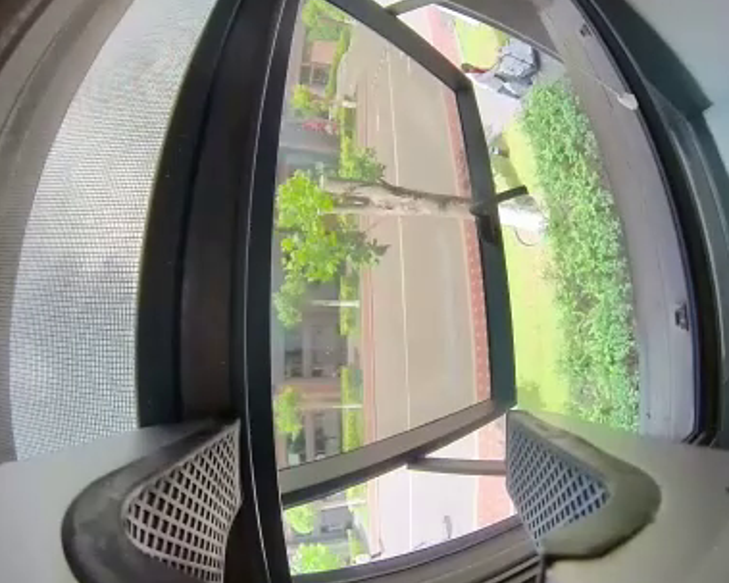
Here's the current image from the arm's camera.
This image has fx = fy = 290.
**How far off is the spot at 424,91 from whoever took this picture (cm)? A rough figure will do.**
59 cm

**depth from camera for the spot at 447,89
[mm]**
654 mm

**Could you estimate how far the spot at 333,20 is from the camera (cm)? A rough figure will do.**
44 cm

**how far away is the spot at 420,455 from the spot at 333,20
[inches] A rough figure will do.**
30 in

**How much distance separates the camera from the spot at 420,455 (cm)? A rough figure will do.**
34 cm

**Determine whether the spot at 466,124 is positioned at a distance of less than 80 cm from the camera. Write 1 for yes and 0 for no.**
1

